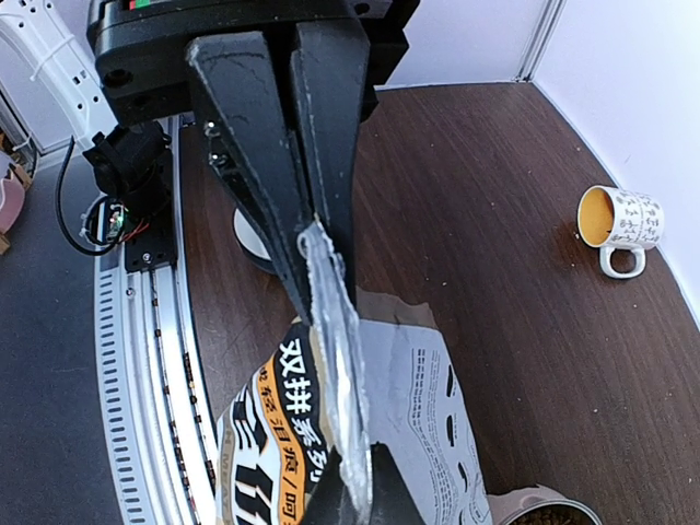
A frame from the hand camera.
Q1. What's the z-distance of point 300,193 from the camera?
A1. 89 mm

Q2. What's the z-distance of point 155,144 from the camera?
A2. 355 mm

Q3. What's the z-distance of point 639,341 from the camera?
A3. 405 mm

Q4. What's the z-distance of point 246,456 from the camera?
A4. 147 mm

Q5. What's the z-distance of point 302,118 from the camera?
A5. 85 mm

